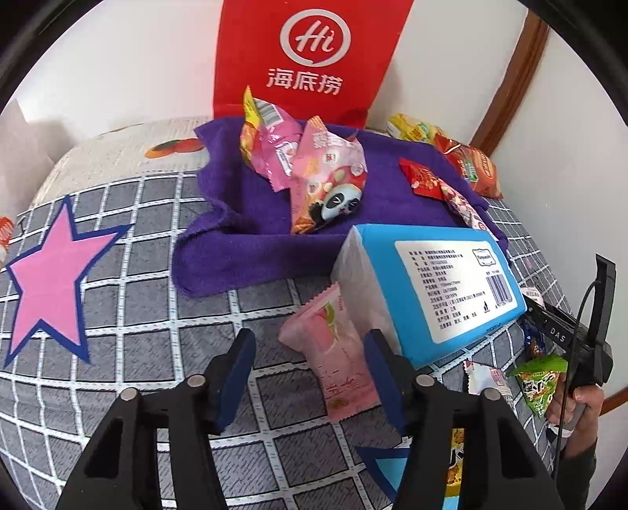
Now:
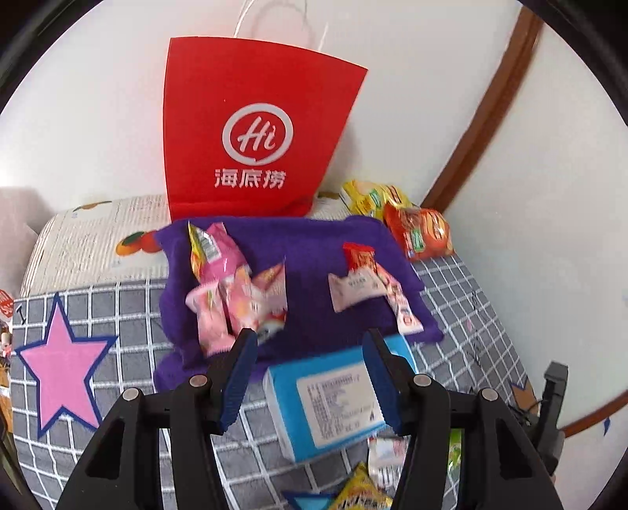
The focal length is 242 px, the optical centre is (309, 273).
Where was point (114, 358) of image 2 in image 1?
[121, 249]
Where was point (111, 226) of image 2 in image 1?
[142, 139]
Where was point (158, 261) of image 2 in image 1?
[196, 158]
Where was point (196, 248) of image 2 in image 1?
[252, 116]
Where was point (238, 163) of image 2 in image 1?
[294, 63]
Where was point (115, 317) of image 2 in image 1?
[134, 206]
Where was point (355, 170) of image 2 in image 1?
[400, 108]
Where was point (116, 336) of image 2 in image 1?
[131, 224]
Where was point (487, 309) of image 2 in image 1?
[539, 255]
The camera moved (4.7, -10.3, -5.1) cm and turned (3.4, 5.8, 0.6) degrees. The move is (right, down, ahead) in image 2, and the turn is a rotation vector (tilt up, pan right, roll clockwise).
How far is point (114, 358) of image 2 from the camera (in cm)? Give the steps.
In image 1: (121, 249)
Lens distortion: too large to triangulate
Depth ≈ 18.8 cm
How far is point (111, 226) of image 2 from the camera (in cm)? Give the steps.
In image 1: (142, 139)
Lens distortion: too large to triangulate
Depth ≈ 28.6 cm
